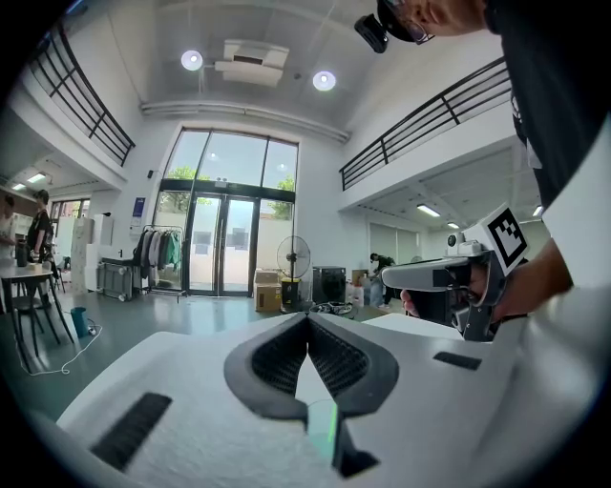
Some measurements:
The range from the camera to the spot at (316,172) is 403.5 centimeters.
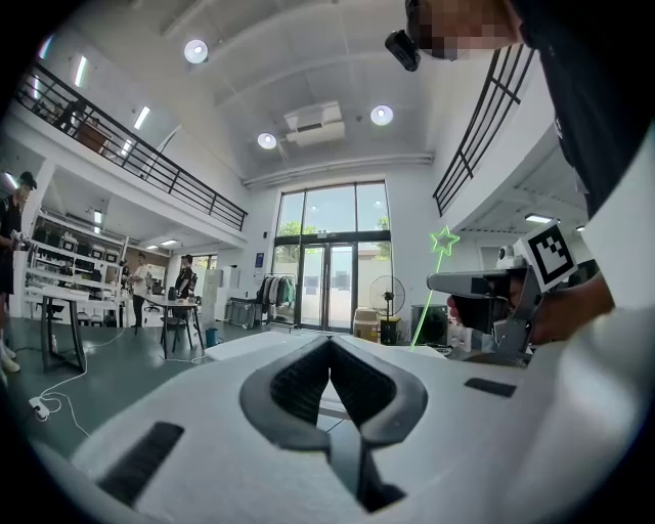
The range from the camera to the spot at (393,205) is 410.5 centimeters.
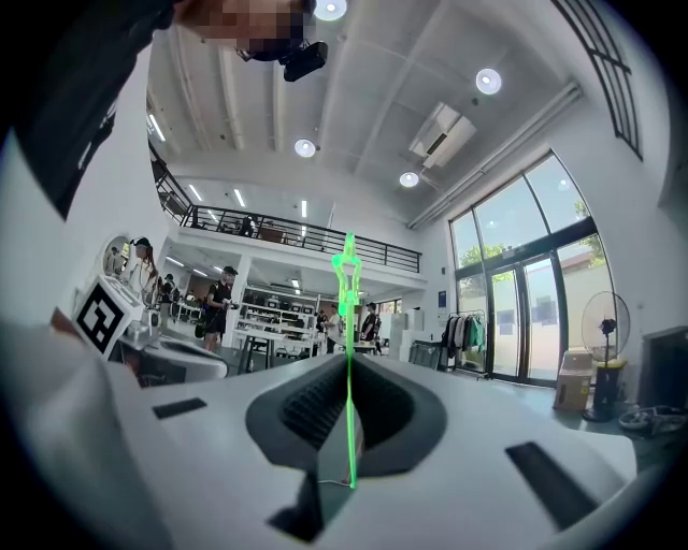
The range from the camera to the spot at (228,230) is 466.2 centimeters.
